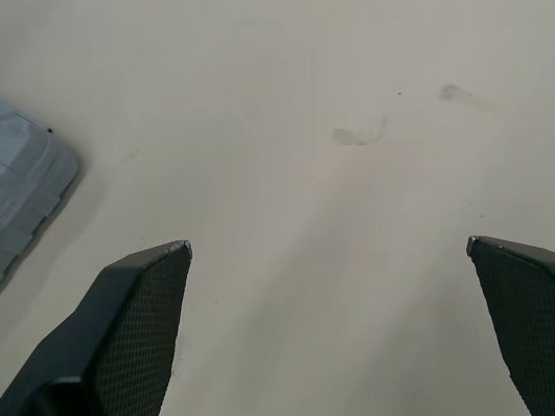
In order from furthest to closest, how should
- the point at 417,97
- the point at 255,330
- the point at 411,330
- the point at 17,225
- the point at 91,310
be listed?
the point at 17,225, the point at 417,97, the point at 255,330, the point at 411,330, the point at 91,310

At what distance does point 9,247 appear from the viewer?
0.722 ft

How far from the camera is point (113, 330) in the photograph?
0.201ft

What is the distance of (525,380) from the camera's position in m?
0.077

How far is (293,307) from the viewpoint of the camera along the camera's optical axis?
0.168 meters

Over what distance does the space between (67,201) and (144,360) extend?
0.193 metres

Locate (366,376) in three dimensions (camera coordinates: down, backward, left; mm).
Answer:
(59, -142, -31)

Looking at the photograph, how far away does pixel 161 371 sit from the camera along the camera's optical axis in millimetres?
79

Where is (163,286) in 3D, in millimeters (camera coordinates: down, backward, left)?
(16, -83, 23)

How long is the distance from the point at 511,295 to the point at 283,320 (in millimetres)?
101

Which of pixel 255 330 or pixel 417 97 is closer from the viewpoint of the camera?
pixel 255 330

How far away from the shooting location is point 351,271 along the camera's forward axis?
167mm

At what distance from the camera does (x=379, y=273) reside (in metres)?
0.161

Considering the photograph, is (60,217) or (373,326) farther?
(60,217)

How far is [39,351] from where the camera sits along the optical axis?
59 millimetres

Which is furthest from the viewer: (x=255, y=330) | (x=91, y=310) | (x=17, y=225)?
(x=17, y=225)

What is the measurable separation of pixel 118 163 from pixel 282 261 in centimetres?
11.8

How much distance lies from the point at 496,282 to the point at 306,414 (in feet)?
0.293

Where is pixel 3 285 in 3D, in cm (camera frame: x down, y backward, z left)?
(4.2, -22.6, 14.8)

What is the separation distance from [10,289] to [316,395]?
0.577ft

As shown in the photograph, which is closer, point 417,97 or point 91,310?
point 91,310

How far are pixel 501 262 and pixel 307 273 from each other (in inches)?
3.77

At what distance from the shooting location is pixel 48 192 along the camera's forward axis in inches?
8.81
